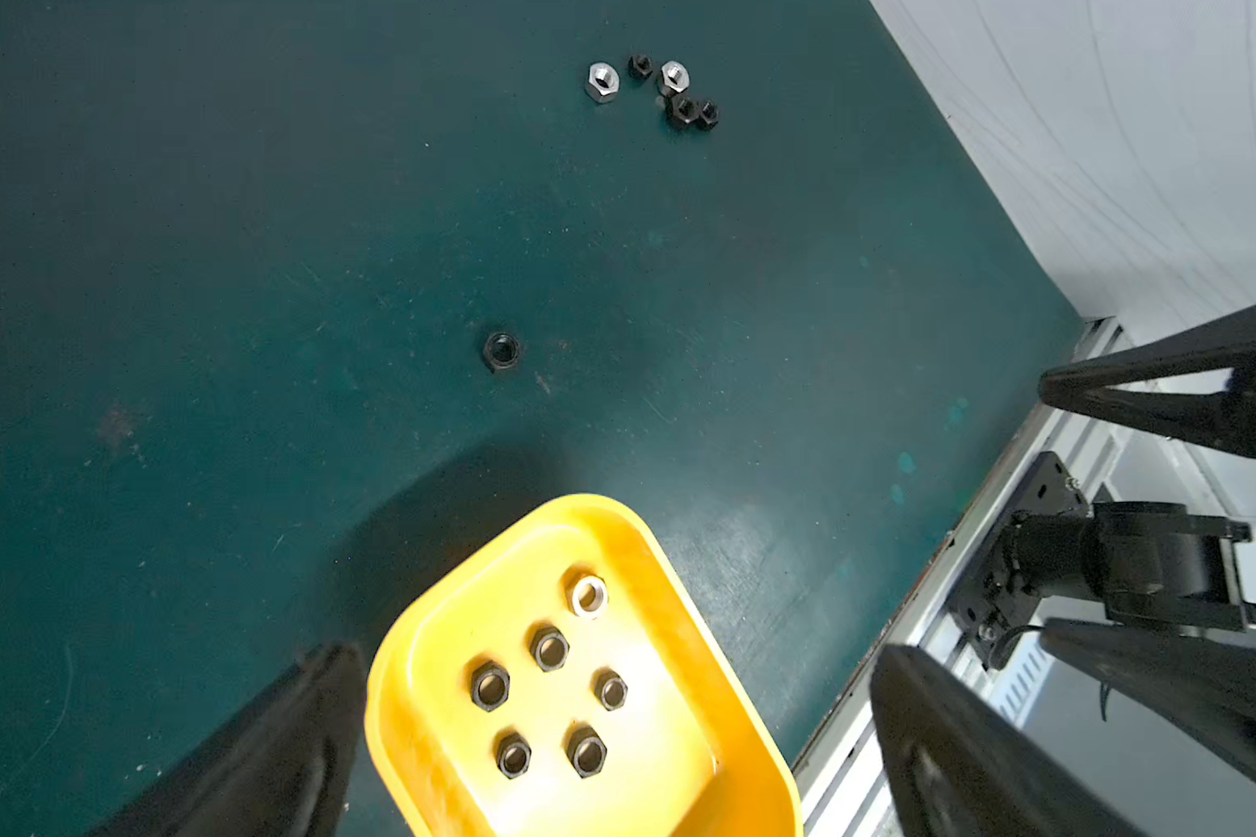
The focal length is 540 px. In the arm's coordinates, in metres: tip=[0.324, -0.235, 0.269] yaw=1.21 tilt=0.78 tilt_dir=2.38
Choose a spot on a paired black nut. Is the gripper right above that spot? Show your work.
Paired black nut: pixel (548, 644)
Where the gripper would land: (476, 562)
Gap right in the picture ≈ 0.051 m
Gap up in the picture ≈ -0.050 m
Picture right, in the arm's axes = (cos(yaw), sin(yaw)) = (cos(1.21), sin(1.21)) = (0.353, 0.936)
Picture up, in the arm's axes = (-sin(yaw), cos(yaw)) = (-0.936, 0.353)
Move = gap right * picture right + gap up * picture up = 0.051 * (0.353, 0.936) + (-0.050) * (-0.936, 0.353) = (0.065, 0.030) m
New position = tip + move = (0.324, -0.235) + (0.065, 0.030) = (0.389, -0.205) m
Length of the move = sqrt(0.065^2 + 0.030^2) = 0.072 m
Lined up (within 0.02 m)? 0.072 >= 0.02, so no
